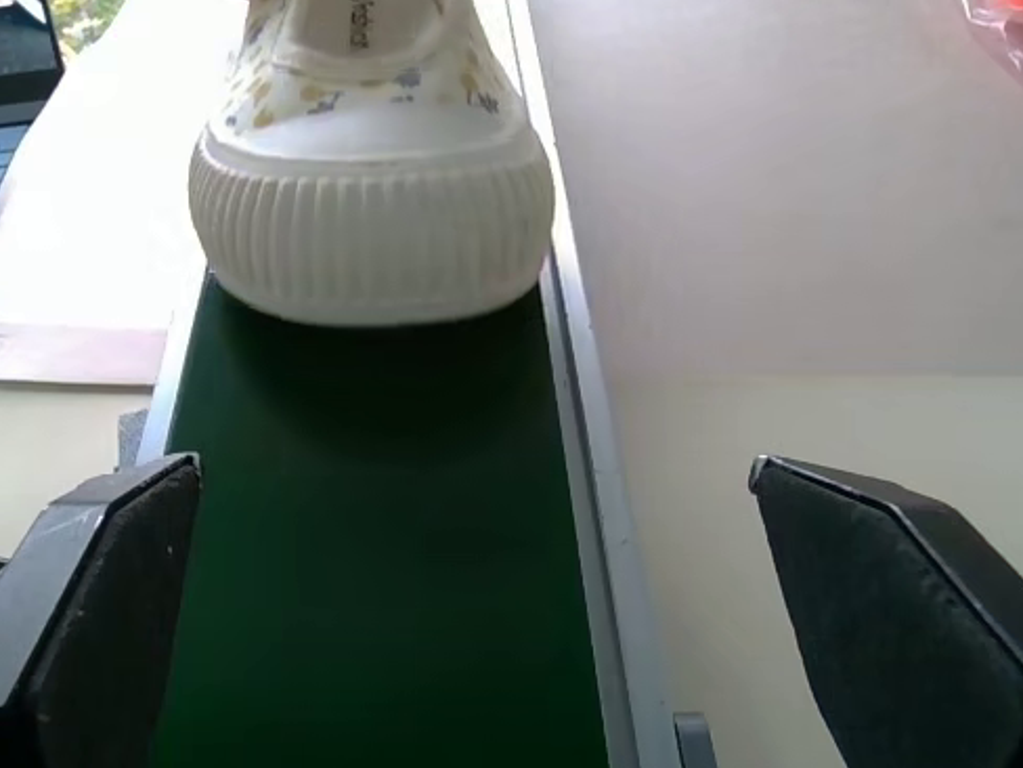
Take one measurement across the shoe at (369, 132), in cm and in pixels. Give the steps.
True size ~ 8.0 cm
Edge pixels: (202, 132), (535, 132)
Size in the image = 535 - 202 = 333 px
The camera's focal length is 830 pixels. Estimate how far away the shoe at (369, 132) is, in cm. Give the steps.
Distance = focal length * true size / size in the image = 830 * 8.0 / 333 = 19.9 cm
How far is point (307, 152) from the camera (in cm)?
18.3
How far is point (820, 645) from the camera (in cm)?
8.7
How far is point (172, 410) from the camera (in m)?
0.211
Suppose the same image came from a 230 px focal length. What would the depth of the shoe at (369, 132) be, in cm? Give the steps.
Distance = focal length * true size / size in the image = 230 * 8.0 / 333 = 5.5 cm
